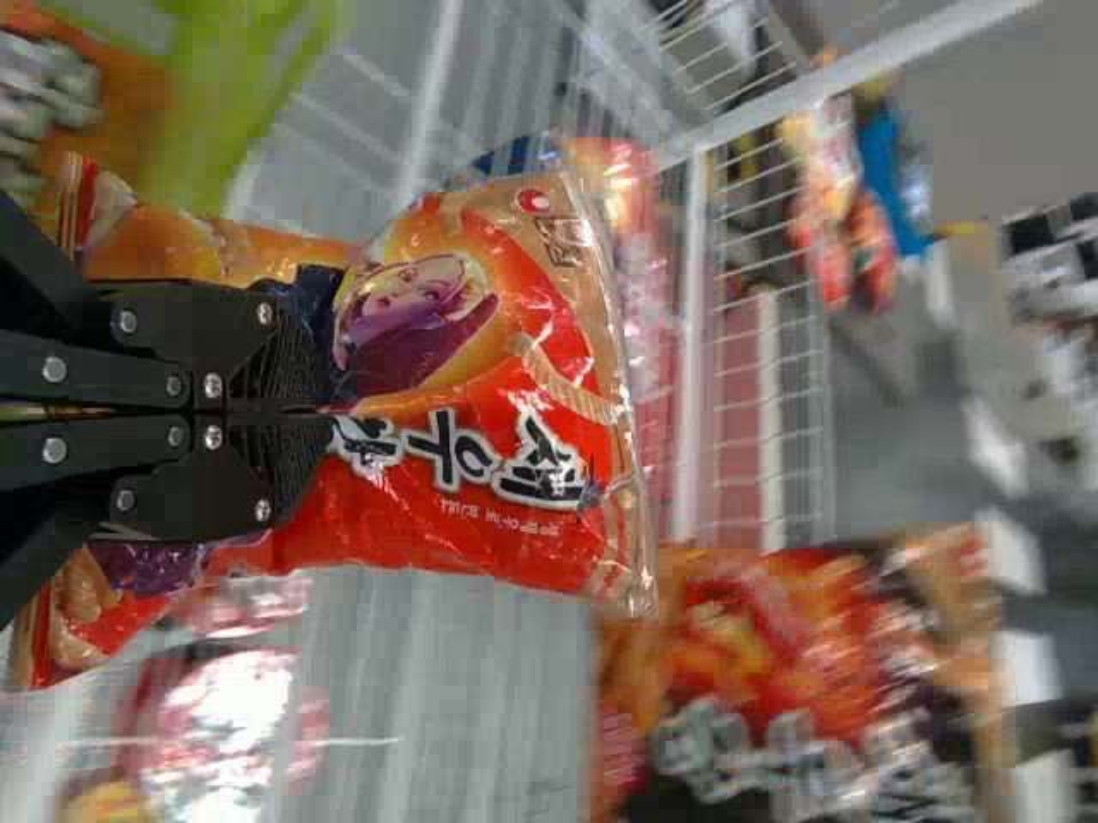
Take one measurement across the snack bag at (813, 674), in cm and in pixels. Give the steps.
Real span ≈ 18.1 cm
Endpoints: (600, 677), (992, 673)
Span in the image = √((992 - 600)² + (677 - 673)²) = 392 px
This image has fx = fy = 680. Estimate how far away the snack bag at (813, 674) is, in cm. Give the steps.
Distance = focal length · real span / span in the image = 680 · 18.1 / 392 = 31.4 cm
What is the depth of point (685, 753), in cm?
32.5
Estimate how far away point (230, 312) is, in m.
0.136
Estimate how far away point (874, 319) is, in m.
1.394
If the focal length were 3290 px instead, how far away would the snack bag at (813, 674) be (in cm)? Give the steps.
Distance = focal length · real span / span in the image = 3290 · 18.1 / 392 = 151.9 cm
